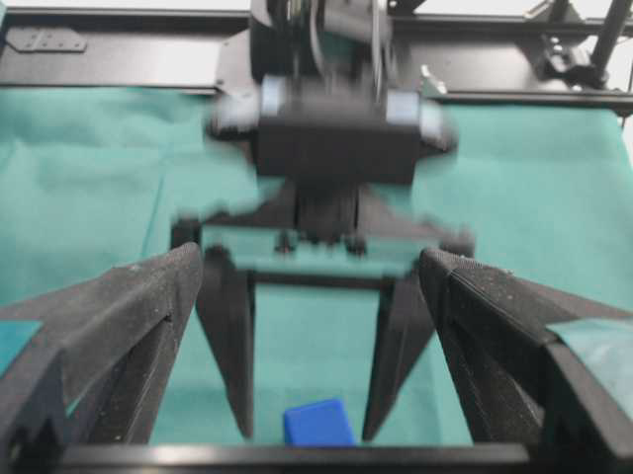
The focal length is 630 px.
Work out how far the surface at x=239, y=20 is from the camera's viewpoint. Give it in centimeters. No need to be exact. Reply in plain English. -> Approximately 78 cm.
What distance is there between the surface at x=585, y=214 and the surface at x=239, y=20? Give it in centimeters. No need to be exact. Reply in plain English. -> ~47 cm
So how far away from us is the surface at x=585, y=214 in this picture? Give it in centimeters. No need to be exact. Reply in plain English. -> Approximately 58 cm.
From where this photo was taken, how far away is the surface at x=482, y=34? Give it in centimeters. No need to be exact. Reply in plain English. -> It's about 79 cm away.
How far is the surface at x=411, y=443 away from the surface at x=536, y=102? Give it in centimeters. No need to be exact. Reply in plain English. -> Approximately 42 cm.
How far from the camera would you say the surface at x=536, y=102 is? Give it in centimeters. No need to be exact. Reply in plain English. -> It's 68 cm away.
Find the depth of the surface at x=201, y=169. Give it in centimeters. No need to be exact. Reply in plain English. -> 61 cm from the camera.
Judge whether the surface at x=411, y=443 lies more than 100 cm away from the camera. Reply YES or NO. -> NO.
